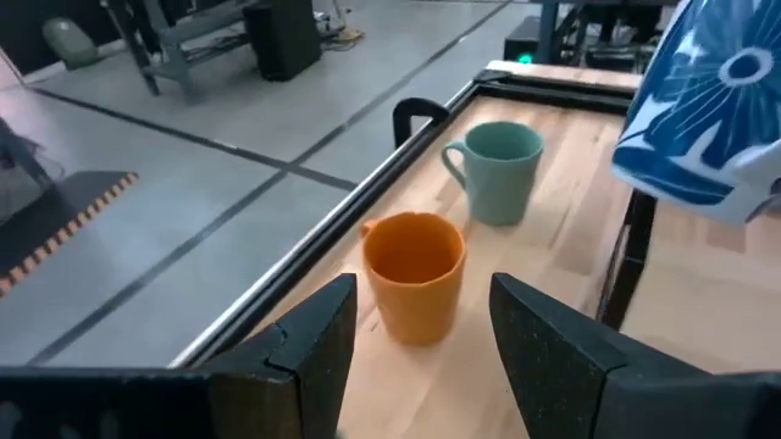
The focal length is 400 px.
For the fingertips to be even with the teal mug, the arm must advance 319 mm.
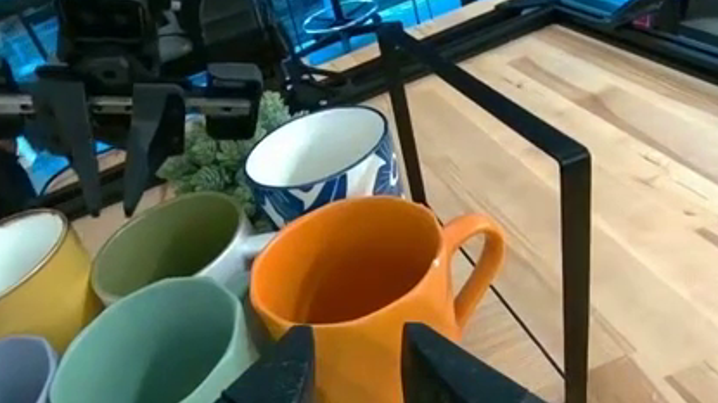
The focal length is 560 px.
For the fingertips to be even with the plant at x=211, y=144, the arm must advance 319 mm.
